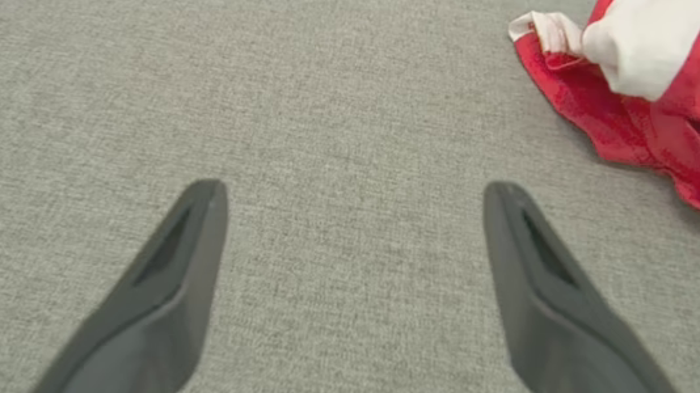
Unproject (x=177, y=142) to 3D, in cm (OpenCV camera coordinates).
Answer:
(-6.0, -1.9, 22.3)

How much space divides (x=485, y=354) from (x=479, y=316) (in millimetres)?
12

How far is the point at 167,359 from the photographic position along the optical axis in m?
0.08

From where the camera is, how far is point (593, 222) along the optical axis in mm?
225

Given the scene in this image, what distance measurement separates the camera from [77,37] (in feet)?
0.84

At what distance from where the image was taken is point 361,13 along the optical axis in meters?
0.30

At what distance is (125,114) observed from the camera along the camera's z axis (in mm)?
229

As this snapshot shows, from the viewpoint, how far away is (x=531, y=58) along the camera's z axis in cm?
28.3

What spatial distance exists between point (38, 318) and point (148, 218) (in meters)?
0.04

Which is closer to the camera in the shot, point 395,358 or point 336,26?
point 395,358

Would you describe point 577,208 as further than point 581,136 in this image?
No

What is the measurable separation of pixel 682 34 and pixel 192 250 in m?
0.20

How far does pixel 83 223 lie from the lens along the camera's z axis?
19.5 cm

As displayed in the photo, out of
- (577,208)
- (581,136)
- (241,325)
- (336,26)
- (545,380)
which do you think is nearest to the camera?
(545,380)

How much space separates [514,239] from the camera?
0.09m

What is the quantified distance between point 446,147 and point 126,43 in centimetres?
13.6

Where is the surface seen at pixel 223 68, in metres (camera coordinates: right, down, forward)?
(-0.051, -0.052, 0.255)

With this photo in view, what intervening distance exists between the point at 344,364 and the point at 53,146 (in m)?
0.12

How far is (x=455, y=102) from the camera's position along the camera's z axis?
260 millimetres

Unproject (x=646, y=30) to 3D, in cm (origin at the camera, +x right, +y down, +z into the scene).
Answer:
(10.4, -5.8, 22.3)

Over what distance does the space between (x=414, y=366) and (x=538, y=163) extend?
0.10m

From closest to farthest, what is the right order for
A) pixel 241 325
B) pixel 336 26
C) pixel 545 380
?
pixel 545 380 < pixel 241 325 < pixel 336 26
